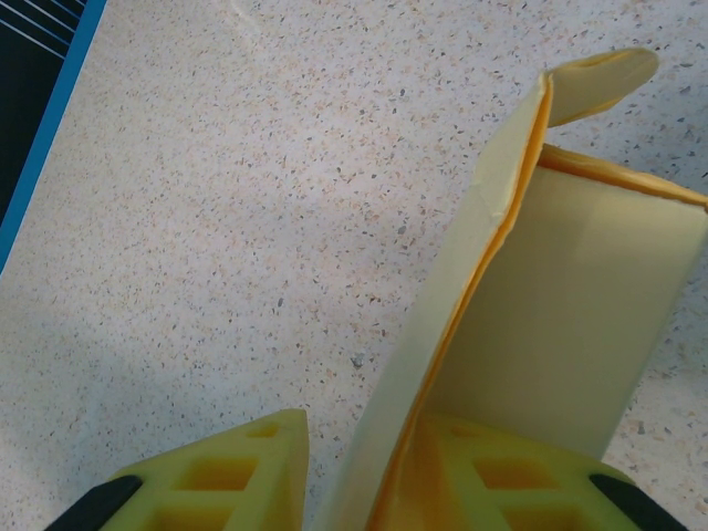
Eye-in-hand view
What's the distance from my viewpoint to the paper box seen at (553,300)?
About 3.5in.

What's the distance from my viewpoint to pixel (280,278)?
About 10.4in.

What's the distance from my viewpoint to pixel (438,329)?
About 3.1in.

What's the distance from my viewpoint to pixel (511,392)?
About 3.5in.

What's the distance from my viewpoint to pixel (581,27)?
About 8.1in.

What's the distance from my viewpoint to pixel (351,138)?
About 10.3in.

